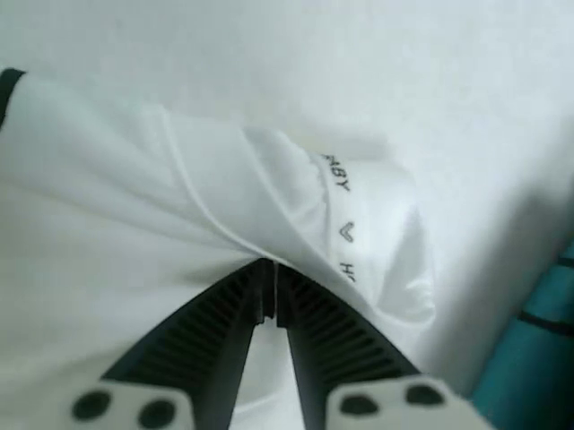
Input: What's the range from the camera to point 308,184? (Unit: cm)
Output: 11.6 cm.
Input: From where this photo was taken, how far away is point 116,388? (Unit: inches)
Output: 2.9 in.
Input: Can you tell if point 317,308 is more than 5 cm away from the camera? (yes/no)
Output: Yes.
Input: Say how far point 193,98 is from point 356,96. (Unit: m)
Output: 0.045 m.
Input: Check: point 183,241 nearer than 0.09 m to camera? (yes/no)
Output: No.
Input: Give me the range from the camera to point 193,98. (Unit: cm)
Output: 11.1 cm.
